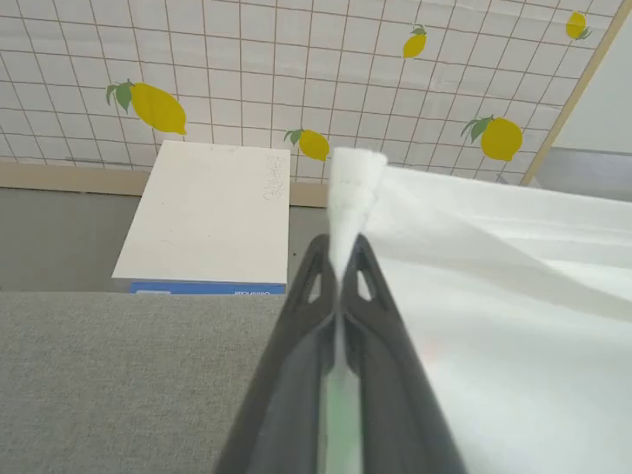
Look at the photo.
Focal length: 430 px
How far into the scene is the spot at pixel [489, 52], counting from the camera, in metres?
0.63
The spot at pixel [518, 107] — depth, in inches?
28
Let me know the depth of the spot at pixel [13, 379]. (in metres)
0.24
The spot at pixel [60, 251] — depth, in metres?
0.74
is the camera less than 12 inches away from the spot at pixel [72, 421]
yes
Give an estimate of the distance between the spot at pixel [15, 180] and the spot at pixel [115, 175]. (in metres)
0.19
